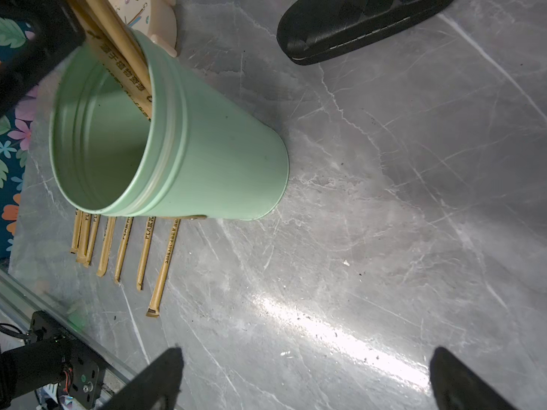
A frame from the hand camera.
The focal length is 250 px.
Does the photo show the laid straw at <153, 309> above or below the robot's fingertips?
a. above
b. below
a
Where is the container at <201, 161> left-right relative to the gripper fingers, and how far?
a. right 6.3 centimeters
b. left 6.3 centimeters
b
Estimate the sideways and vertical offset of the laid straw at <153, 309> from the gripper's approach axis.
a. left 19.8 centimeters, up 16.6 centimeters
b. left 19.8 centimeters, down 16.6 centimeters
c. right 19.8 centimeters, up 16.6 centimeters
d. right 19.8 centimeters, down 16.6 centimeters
b
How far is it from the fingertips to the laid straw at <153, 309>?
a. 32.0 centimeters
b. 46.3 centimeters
a
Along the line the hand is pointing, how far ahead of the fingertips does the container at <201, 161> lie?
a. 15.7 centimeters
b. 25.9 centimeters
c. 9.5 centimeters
c
